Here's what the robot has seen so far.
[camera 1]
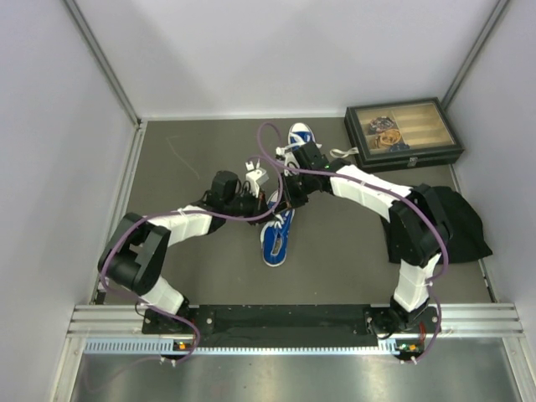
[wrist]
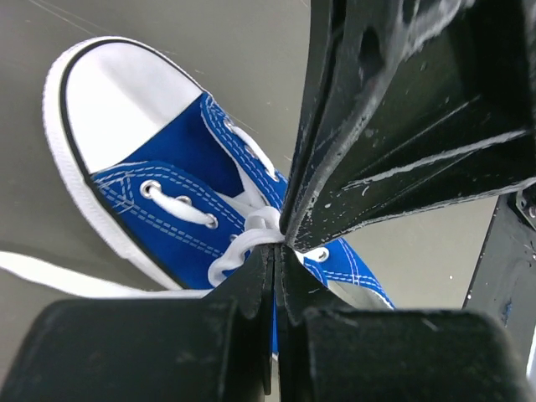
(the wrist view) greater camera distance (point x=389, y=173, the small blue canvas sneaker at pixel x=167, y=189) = small blue canvas sneaker at pixel x=167, y=189
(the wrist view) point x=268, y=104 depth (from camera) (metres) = 0.236
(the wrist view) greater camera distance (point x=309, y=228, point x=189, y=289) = point x=189, y=289
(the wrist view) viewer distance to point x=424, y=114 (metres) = 0.083
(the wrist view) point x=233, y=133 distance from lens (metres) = 0.165
